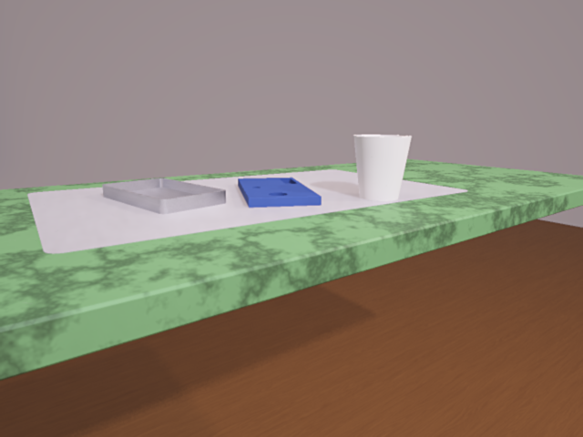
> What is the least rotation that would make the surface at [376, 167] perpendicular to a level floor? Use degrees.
8
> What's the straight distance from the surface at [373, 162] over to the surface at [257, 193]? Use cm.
15.7
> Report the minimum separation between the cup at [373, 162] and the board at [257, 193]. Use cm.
6.6
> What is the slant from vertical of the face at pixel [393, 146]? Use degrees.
8
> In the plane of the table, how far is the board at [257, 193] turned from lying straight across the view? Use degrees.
78
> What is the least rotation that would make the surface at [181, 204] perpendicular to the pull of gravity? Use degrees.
90
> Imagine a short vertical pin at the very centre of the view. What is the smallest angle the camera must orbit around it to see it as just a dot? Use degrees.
76
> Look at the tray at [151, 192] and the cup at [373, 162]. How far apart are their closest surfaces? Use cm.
18.2
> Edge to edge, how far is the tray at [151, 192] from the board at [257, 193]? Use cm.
2.5
